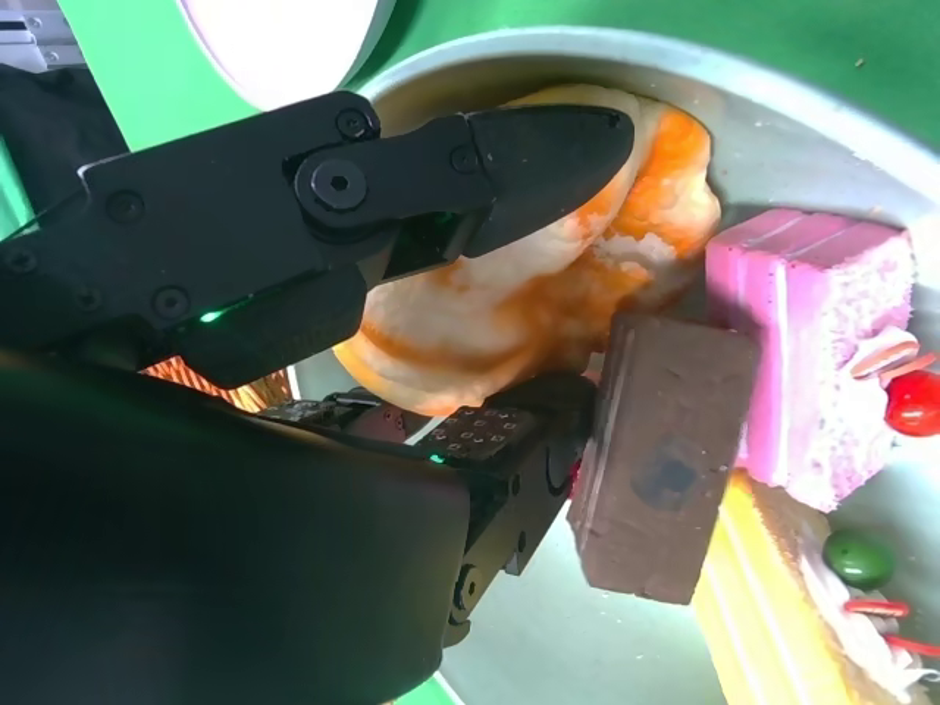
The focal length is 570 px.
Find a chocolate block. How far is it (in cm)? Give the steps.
Location: (669, 457)
Edge pixels: (624, 592), (692, 321)
Size in the image = √((692 − 624)² + (592 − 321)²) = 279 px
True size ≈ 6.3 cm
Distance from the camera = focal length × true size ÷ size in the image = 570 × 6.3 ÷ 279 = 12.9 cm
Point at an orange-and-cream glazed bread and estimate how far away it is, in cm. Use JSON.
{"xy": [514, 294], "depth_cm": 15.9}
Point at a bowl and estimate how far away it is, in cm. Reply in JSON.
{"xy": [793, 147], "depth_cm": 12.0}
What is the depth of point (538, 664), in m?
0.192
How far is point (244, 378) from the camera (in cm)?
10.4
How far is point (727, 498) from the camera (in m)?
0.146
